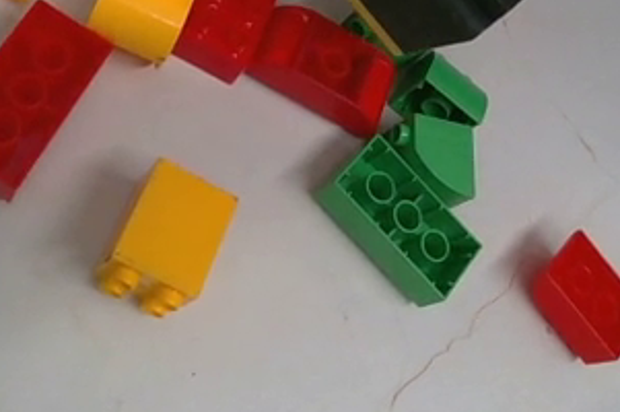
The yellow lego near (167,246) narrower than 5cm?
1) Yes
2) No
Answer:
1) Yes
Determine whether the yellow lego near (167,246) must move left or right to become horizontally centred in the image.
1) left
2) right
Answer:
2) right
